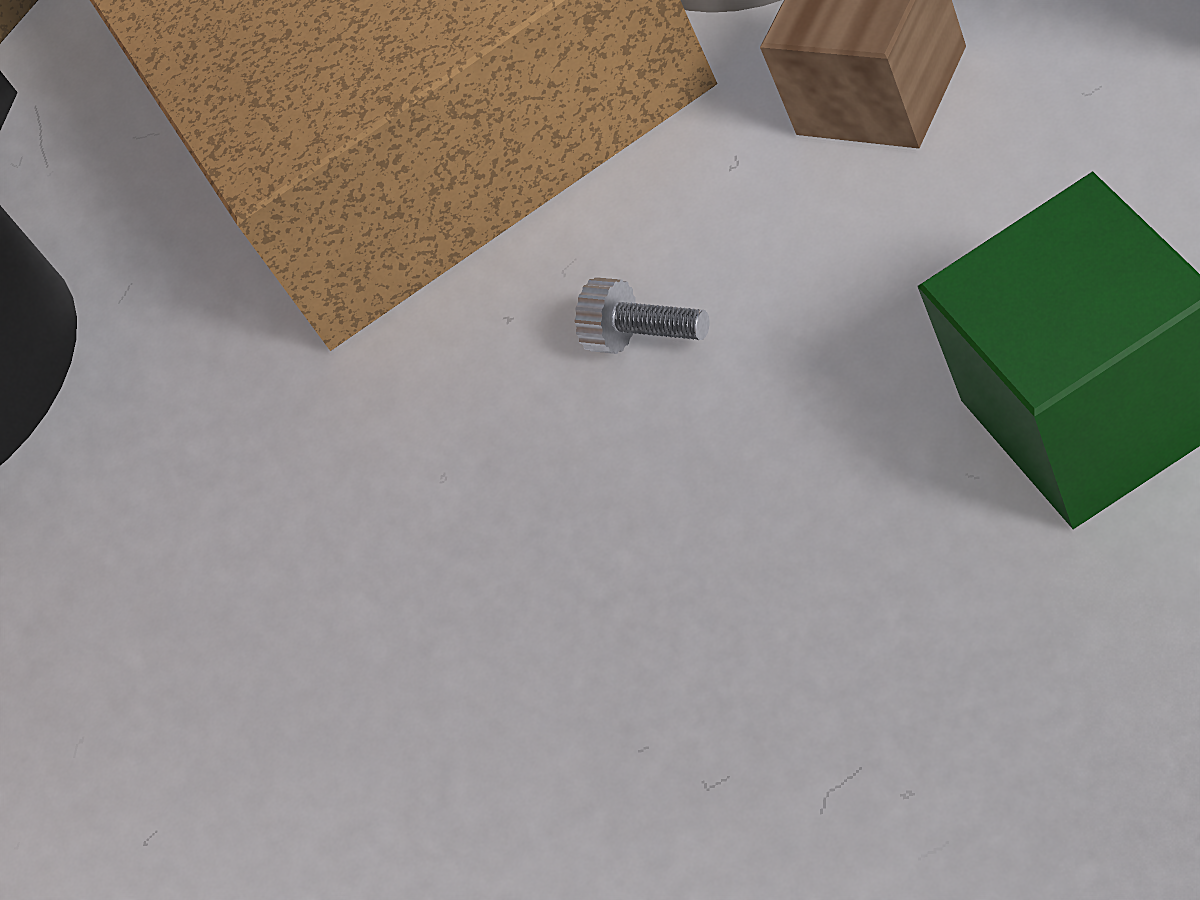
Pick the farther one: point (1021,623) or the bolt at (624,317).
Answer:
bolt at (624,317)
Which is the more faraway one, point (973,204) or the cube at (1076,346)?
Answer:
point (973,204)
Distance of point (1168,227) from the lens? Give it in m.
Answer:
0.408
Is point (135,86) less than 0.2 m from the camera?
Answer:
no
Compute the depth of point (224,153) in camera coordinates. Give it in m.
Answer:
0.444
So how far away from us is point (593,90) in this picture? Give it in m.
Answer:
0.453
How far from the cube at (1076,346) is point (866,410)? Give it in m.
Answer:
0.059
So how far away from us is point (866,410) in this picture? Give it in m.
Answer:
0.408
